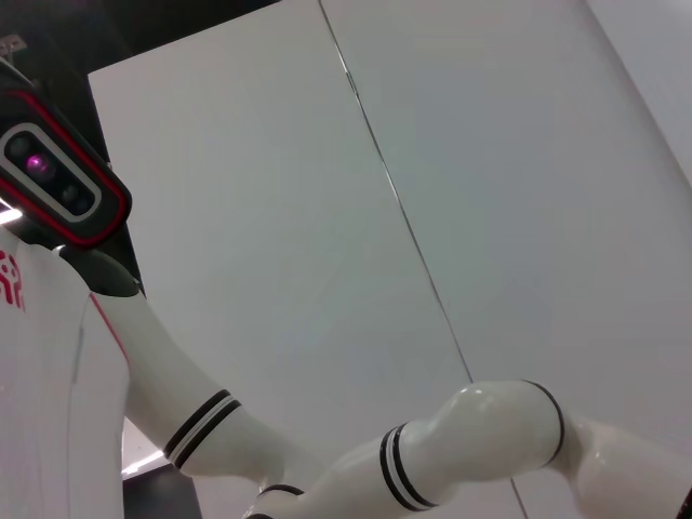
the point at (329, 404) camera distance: 882 mm.
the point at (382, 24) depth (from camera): 1101 mm.
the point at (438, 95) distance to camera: 1044 mm.
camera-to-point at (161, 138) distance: 1075 mm.
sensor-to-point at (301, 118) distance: 1059 mm.
